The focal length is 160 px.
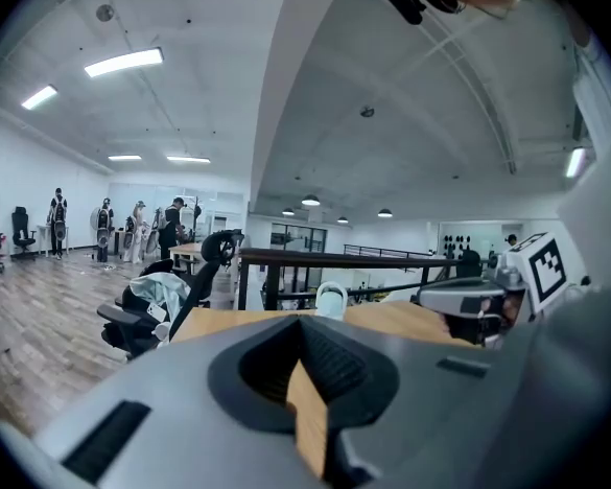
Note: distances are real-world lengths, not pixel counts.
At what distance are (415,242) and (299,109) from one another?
6184mm

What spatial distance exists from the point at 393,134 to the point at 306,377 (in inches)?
163.92

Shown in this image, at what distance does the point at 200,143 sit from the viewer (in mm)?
3535

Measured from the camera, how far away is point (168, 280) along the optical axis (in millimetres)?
842

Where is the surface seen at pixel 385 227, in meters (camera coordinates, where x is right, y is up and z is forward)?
(3.558, 0.740, 6.536)

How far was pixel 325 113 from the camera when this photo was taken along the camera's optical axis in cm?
250.0

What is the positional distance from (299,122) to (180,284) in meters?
3.540

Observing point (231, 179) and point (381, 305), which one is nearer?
point (381, 305)

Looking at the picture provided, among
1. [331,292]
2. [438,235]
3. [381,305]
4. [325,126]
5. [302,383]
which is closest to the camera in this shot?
[302,383]

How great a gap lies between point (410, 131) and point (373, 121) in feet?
2.900

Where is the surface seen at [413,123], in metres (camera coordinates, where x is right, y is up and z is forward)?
(2.190, 2.392, 2.324)

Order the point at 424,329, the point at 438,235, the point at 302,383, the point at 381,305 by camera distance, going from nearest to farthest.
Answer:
1. the point at 302,383
2. the point at 424,329
3. the point at 381,305
4. the point at 438,235

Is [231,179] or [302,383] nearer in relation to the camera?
[302,383]

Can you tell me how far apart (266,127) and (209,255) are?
1420 millimetres

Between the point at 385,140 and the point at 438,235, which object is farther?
the point at 438,235

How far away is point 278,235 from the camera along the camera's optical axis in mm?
6653

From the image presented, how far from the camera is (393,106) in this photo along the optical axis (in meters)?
2.023

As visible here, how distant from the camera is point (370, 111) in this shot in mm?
1672

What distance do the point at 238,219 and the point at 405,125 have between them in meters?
5.222

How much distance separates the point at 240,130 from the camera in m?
3.223

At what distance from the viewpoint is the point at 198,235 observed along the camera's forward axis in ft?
13.996

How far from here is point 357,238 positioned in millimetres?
6838

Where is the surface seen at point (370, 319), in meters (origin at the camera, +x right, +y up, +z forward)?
(0.301, -0.349, 0.672)
